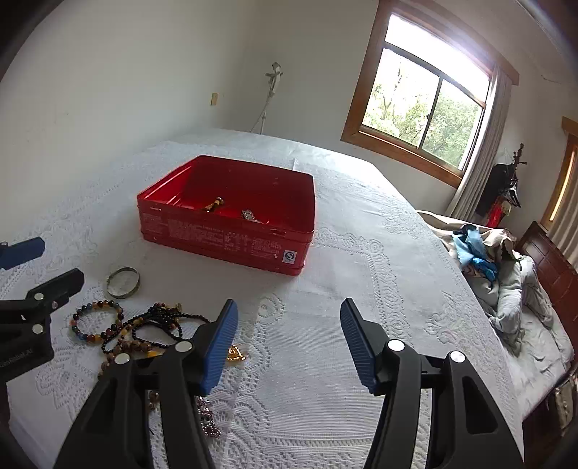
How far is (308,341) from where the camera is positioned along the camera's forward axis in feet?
0.702

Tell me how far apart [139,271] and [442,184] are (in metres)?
2.555

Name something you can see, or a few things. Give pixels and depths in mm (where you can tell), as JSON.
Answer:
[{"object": "metal bangle", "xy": [123, 283]}, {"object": "open red tin box", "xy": [224, 235], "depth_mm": 262}, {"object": "covered table", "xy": [361, 288], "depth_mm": 292}, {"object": "gold charm", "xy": [236, 354], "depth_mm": 185}, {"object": "multicolour bead bracelet", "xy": [96, 323]}]

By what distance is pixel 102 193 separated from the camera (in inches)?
14.12

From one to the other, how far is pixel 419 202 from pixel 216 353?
244.5 cm

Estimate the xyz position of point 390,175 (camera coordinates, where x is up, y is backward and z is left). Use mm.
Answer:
(677, -1882, -973)

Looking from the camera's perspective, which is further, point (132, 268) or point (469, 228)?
point (469, 228)

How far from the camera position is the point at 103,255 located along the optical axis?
233 millimetres

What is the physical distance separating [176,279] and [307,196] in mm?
282

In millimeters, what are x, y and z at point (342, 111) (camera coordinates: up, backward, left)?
(1146, -1595, -462)

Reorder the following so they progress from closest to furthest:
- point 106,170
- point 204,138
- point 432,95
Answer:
point 106,170
point 204,138
point 432,95

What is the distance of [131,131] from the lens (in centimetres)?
57.1

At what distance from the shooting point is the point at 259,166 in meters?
0.430

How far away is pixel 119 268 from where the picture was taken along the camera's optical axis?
0.741 feet

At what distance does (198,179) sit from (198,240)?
217mm

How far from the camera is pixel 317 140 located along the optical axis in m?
1.735

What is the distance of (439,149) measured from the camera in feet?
5.881

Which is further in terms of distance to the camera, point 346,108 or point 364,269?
point 346,108
